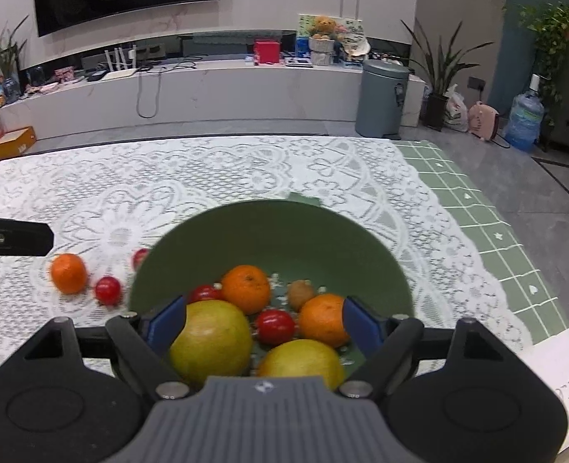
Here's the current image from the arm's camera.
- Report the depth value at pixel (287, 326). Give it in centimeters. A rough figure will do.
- 24 centimeters
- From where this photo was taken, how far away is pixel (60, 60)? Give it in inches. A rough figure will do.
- 60 inches
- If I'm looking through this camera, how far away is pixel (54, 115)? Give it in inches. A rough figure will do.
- 58 inches
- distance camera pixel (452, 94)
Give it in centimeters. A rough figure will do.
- 172 centimeters
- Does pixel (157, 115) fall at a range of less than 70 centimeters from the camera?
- no
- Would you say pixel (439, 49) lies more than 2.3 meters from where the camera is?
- no
